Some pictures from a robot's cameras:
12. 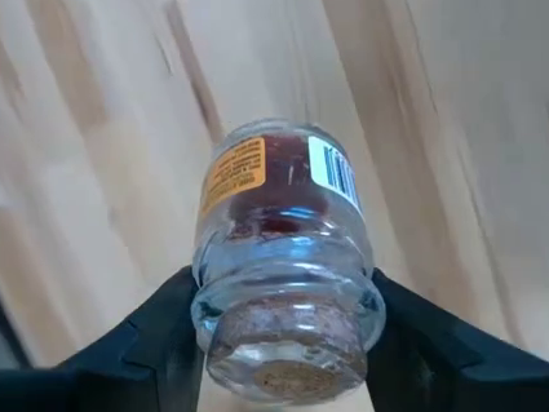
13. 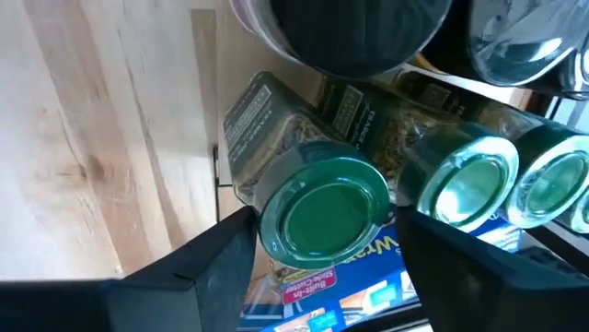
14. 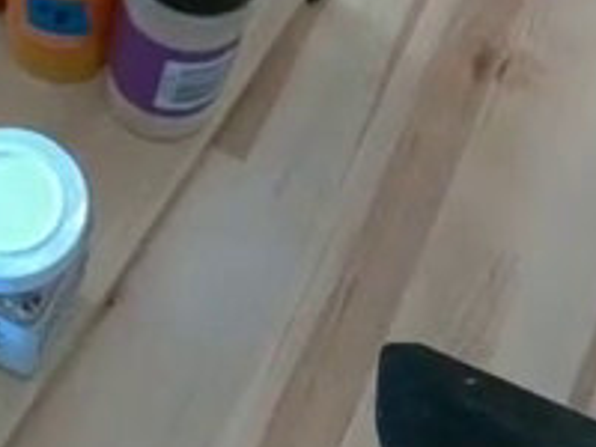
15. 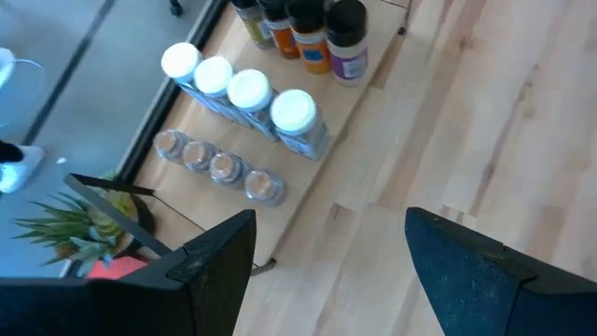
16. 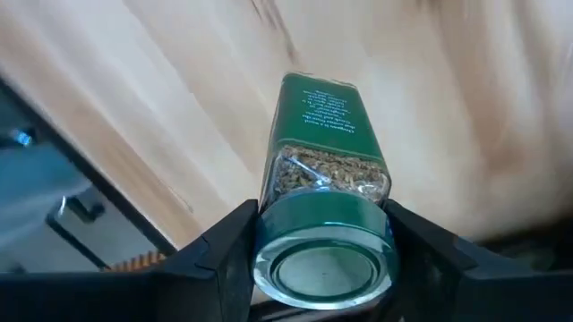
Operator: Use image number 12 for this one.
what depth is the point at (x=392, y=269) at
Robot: Along the camera's viewing axis, the point at (x=392, y=269) is 25.9 cm out.
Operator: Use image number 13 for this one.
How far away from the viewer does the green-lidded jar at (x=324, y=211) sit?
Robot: Relative to the camera, the green-lidded jar at (x=324, y=211) sits at a depth of 9.6 cm.
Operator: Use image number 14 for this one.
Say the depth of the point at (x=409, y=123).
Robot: Looking through the camera, the point at (x=409, y=123) is about 47.9 cm away.
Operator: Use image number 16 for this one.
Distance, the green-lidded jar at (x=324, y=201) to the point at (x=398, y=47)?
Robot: A string stretched from the green-lidded jar at (x=324, y=201) to the point at (x=398, y=47) would measure 16.2 cm.
